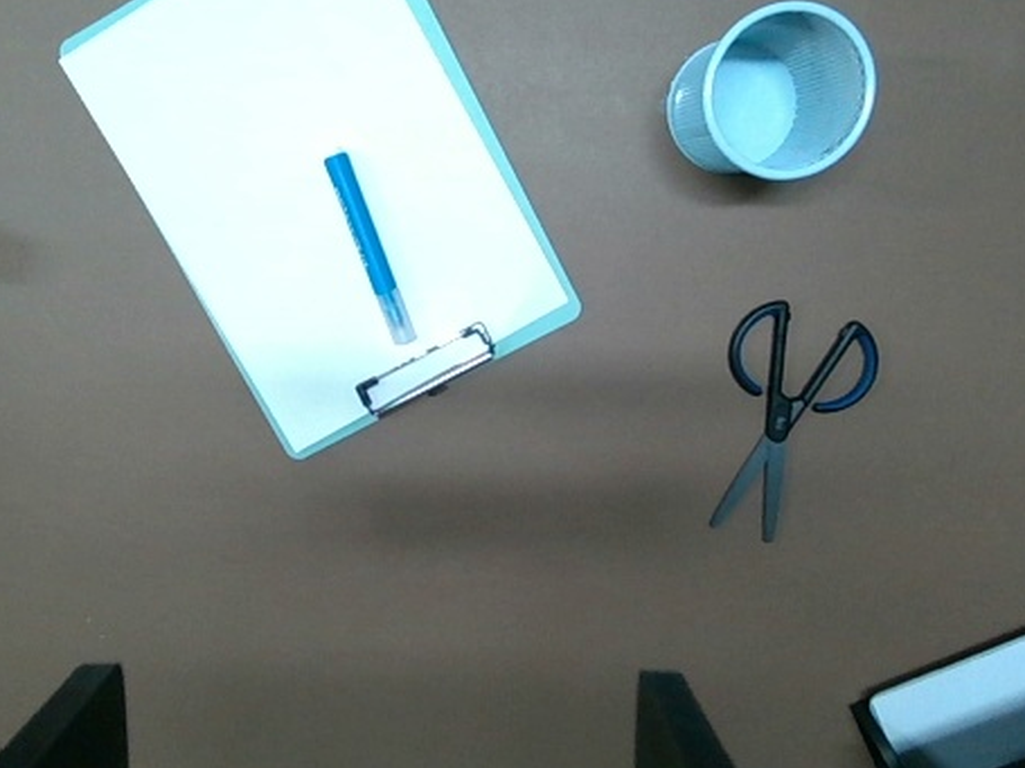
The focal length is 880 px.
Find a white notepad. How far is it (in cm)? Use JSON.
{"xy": [289, 50], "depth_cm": 54.9}
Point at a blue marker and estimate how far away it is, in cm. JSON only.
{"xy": [339, 167], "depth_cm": 54.9}
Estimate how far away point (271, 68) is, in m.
0.552
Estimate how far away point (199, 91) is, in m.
0.556
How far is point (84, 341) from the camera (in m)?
0.590
